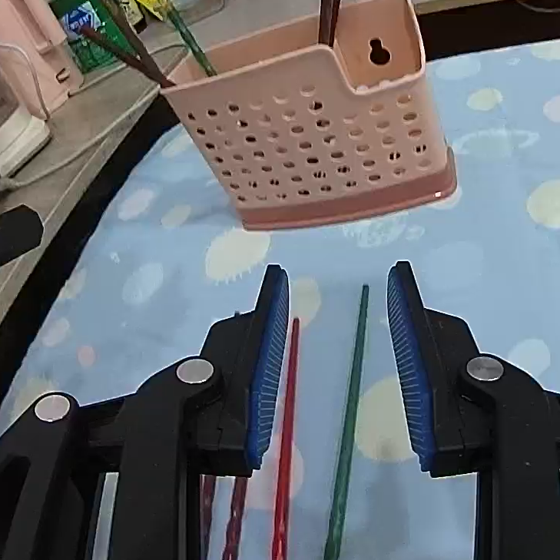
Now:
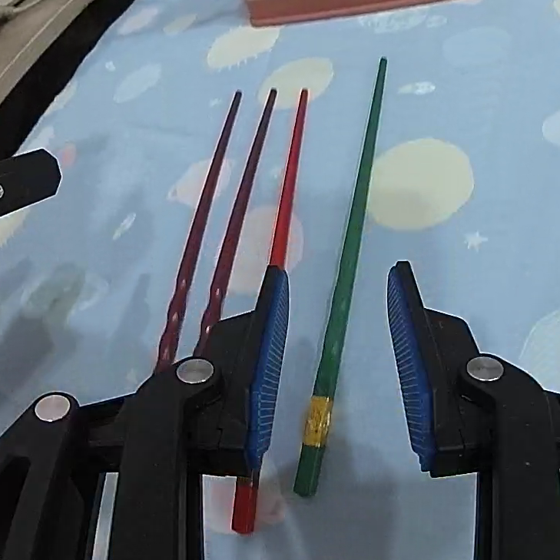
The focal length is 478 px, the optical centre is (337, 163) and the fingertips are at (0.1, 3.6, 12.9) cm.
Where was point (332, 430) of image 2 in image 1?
out of view
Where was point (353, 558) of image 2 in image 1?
out of view
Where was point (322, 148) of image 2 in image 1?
[314, 381]
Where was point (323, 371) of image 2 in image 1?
out of view
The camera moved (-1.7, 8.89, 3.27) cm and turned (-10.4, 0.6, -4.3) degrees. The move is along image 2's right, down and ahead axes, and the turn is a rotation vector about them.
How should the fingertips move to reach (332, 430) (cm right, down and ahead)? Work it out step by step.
Same point in image 1: out of view, so can't triangulate
Depth by eye: about 15.8 cm
Right of the camera: about -0.2 cm
Down from the camera: about 9.9 cm
Offset = (right, down, depth) - fingertips = (-0.2, 9.9, 15.8) - (0.1, 3.6, 12.9) = (-0.3, 6.3, 2.9) cm
Between the fingers? no
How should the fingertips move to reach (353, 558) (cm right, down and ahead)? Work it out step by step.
Same point in image 1: out of view, so can't triangulate
Depth by eye: about 12.2 cm
Right of the camera: about 0.6 cm
Down from the camera: about 13.6 cm
Offset = (right, down, depth) - fingertips = (0.6, 13.6, 12.2) - (0.1, 3.6, 12.9) = (0.5, 10.0, -0.7) cm
Between the fingers? no
